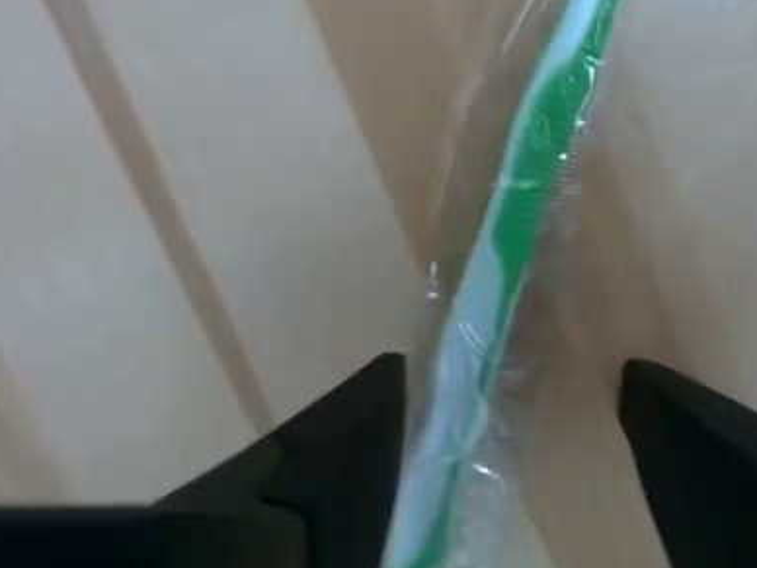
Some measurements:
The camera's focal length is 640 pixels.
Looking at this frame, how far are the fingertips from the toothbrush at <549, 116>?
approximately 1.7 inches
